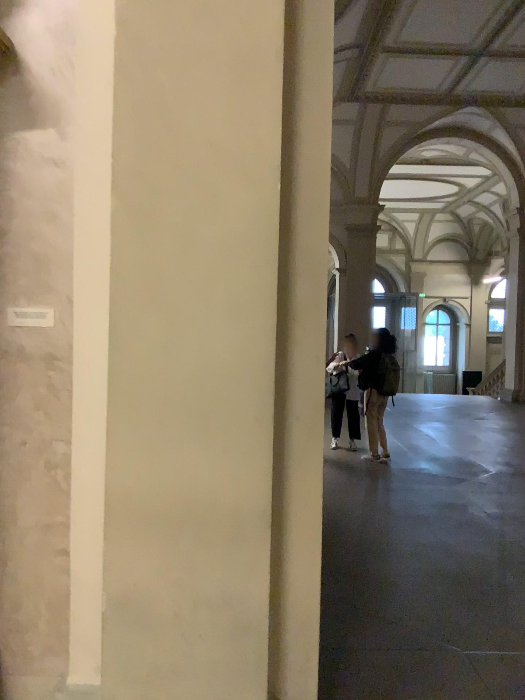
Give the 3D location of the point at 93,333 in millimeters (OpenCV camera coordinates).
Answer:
(-615, -52, 2096)

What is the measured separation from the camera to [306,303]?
2059 mm

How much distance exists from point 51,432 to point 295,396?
961mm

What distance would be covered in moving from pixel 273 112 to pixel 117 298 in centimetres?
78

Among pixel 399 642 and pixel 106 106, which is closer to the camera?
pixel 106 106

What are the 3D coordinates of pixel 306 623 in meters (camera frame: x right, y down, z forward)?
(0.15, 1.00, 2.10)

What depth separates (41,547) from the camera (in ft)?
7.43

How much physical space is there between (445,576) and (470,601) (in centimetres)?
34

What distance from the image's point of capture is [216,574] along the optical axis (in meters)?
1.91

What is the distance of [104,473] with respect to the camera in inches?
79.0

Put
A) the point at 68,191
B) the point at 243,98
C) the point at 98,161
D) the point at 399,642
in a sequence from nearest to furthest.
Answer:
1. the point at 243,98
2. the point at 98,161
3. the point at 68,191
4. the point at 399,642

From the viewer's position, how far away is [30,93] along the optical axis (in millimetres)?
2215

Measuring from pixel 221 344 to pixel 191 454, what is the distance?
0.37 m

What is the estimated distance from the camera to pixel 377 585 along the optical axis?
11.8ft

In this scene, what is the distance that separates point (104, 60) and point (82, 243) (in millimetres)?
635

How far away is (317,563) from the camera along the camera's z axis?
2109mm

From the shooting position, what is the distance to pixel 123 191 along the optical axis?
185cm

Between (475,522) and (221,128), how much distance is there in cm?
418

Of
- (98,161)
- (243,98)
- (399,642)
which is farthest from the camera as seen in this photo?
(399,642)

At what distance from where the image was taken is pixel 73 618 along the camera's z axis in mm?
2133

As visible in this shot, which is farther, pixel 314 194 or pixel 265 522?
pixel 314 194

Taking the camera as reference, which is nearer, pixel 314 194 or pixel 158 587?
pixel 158 587

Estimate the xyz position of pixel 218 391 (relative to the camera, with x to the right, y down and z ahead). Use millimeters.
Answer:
(-146, 140, 1892)
